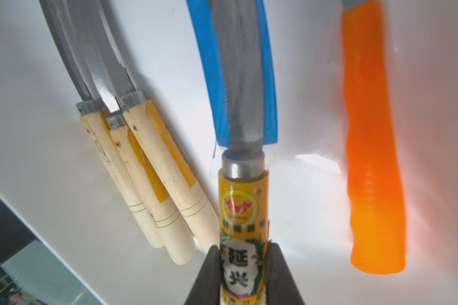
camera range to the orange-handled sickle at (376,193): 10.5 cm.
